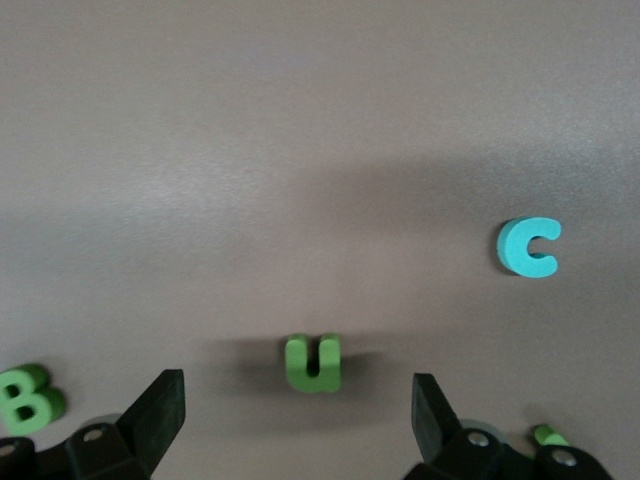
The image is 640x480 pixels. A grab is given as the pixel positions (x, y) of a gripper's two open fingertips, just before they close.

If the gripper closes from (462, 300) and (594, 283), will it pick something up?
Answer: No

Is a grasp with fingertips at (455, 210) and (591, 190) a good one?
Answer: No

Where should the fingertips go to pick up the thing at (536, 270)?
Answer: [[471, 244], [577, 246]]

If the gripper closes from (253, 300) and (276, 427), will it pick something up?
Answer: No

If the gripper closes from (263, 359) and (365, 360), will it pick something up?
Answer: Yes

